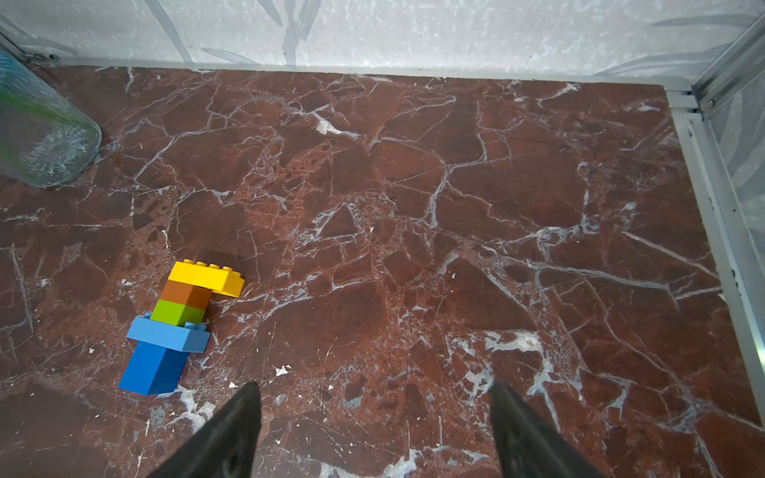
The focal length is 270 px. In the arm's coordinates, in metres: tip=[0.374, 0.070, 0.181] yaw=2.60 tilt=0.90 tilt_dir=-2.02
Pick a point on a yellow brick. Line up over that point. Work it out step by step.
Yellow brick: at (224, 281)
Going straight down, the gripper lands at: (396, 382)
Offset right in the image ≈ -0.171 m
Offset up in the image ≈ 0.085 m
Image right, in the arm's axes = (cos(yaw), sin(yaw)) = (cos(2.60), sin(2.60)) = (-0.857, 0.516)
Image up, in the arm's axes = (-sin(yaw), cos(yaw)) = (-0.516, -0.857)
Move = offset right × image right + offset up × image up = -0.171 × (-0.857, 0.516) + 0.085 × (-0.516, -0.857) = (0.103, -0.161) m
Goal = tip + move = (0.374, 0.070) + (0.103, -0.161) = (0.477, -0.091) m
Distance to move = √(0.103² + (-0.161)²) = 0.191 m
Already lined up (within 0.02 m)? 0.191 ≥ 0.02, so no
